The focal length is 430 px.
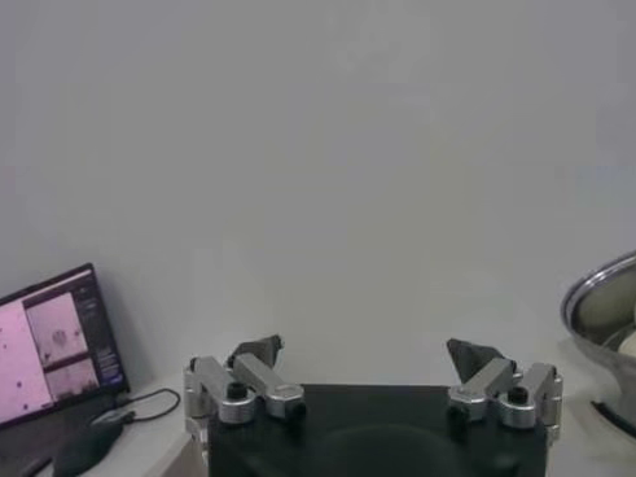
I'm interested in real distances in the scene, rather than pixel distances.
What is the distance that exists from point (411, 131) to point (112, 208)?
1.892 ft

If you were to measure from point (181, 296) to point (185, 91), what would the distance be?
0.374 meters

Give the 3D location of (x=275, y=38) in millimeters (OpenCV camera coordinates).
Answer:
(-71, -335, 721)

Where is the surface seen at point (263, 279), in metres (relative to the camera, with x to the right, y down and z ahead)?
(-0.097, 0.074, 0.782)

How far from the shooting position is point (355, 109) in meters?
0.701

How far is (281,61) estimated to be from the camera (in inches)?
28.45

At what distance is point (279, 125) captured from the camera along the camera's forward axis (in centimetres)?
73.7

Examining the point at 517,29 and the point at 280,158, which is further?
the point at 280,158

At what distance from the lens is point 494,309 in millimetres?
688

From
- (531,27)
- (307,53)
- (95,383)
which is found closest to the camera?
(531,27)

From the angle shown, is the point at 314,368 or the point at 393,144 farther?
the point at 314,368

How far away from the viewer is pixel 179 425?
573 mm

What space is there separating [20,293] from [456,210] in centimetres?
85.0

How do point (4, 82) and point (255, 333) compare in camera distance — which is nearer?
point (255, 333)

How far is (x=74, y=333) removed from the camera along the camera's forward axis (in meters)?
0.840

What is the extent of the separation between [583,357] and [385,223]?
40.6 centimetres

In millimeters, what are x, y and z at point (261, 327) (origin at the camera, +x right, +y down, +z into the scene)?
(-104, 164, 795)

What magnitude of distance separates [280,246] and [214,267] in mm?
136

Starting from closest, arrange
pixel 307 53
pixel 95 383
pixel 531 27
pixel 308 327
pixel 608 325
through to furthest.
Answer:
1. pixel 608 325
2. pixel 531 27
3. pixel 307 53
4. pixel 308 327
5. pixel 95 383

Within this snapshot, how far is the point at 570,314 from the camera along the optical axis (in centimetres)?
39.4

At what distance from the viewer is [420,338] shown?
725 mm

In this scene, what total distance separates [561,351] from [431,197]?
0.361 m

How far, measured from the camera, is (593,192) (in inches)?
24.52
